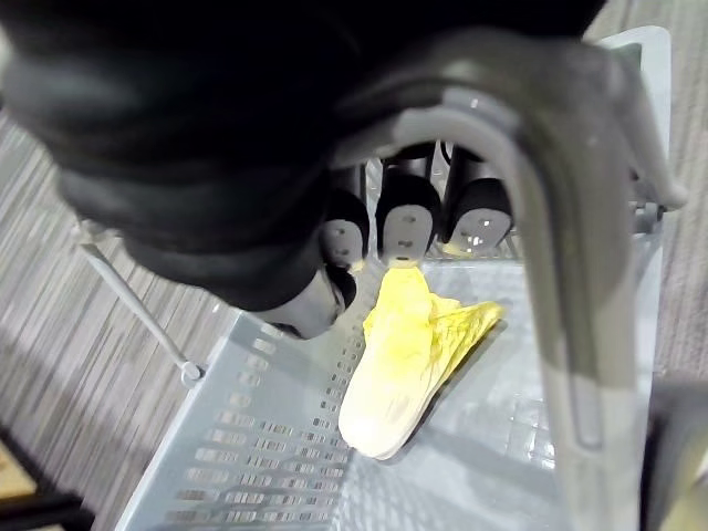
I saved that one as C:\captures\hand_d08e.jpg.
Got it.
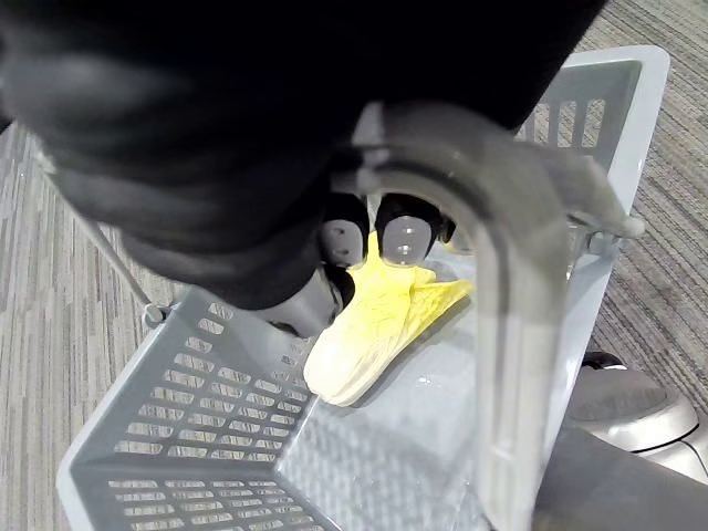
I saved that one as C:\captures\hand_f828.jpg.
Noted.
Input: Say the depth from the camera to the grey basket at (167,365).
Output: Somewhere near 0.285 m.
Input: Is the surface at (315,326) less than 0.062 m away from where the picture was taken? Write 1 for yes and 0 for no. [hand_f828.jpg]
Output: 0
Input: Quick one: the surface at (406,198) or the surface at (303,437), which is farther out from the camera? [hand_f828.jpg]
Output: The surface at (303,437) is farther.
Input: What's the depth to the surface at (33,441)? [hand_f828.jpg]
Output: That's 0.845 m.
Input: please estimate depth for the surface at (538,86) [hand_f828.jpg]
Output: Approximately 0.061 m.
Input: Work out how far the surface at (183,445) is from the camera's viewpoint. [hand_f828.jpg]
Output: Estimated at 0.299 m.
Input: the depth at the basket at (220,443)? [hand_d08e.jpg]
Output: Maybe 0.249 m.
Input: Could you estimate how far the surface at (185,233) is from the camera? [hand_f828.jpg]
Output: 0.063 m, roughly.
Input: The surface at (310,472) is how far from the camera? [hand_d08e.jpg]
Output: Somewhere near 0.320 m.
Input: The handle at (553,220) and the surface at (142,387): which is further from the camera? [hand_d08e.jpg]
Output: My answer is the surface at (142,387).
